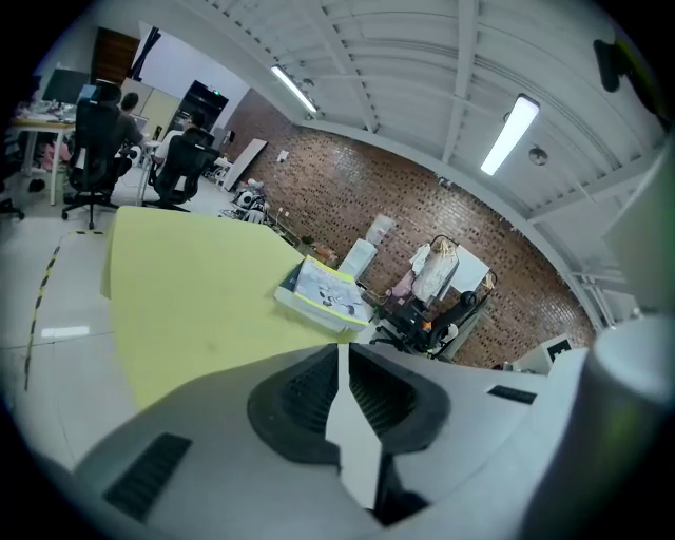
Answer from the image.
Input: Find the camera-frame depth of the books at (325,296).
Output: 1.3 ft
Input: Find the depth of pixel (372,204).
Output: 8.5 ft
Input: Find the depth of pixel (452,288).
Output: 7.1 ft
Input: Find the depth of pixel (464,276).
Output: 6.0 ft
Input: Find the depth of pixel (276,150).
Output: 10.9 ft
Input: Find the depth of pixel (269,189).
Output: 11.1 ft
